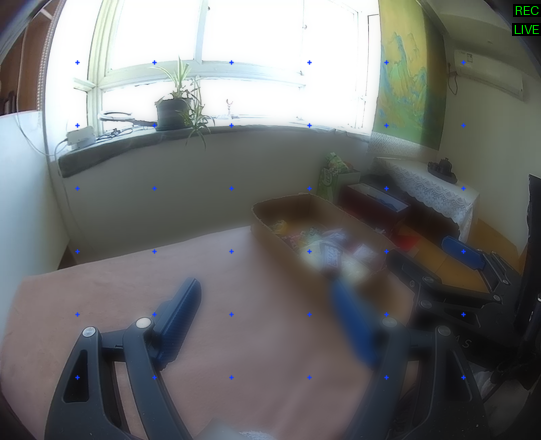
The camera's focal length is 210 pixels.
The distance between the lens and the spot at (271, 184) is 89.9 centimetres.
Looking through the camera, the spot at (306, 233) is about 40.7 centimetres away.
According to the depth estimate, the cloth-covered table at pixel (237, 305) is 28.2 centimetres from the camera.
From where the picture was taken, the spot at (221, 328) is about 24.9 centimetres away.
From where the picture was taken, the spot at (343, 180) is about 93.8 centimetres away.
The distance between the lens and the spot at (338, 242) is 37.3 centimetres.
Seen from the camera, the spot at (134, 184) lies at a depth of 61.1 centimetres.
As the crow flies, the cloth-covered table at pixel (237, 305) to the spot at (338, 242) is 21.6 centimetres.
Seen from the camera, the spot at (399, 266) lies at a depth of 12.8 centimetres.
